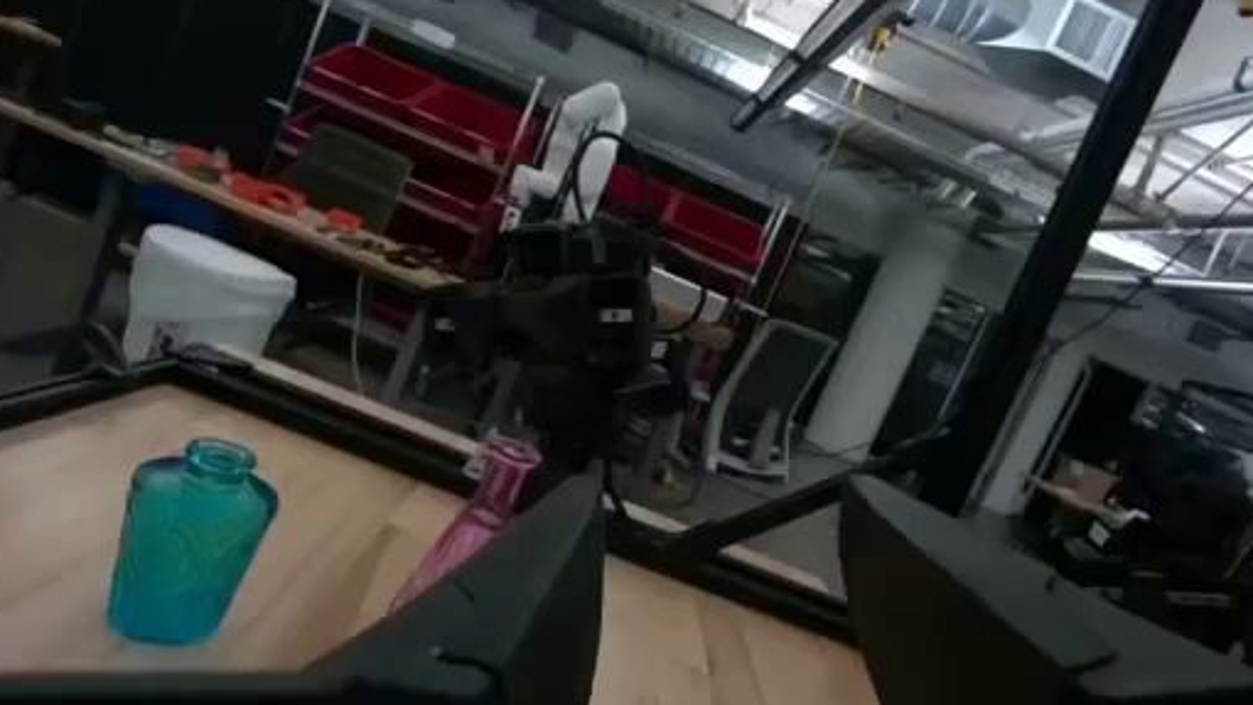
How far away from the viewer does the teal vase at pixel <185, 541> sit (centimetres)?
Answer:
39.2 cm
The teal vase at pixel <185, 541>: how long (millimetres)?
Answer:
106 mm
